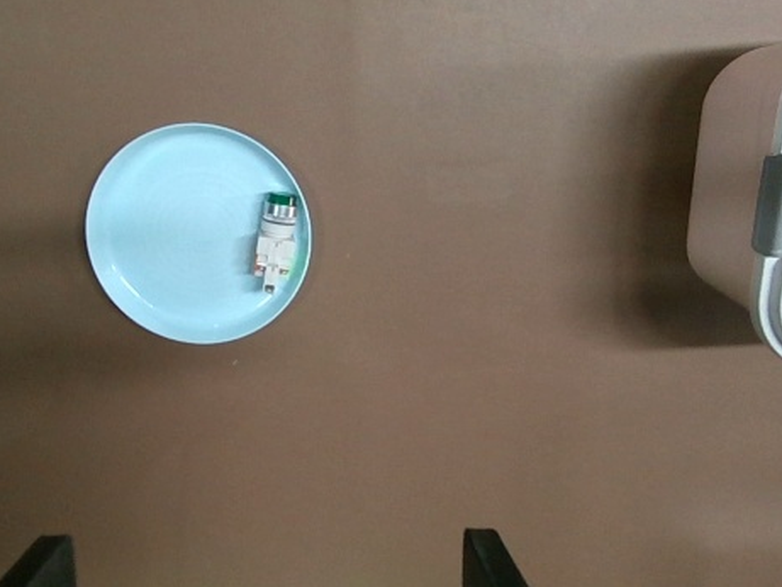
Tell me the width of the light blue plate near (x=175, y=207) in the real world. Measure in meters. 0.18 m
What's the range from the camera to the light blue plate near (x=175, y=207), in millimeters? 544 mm
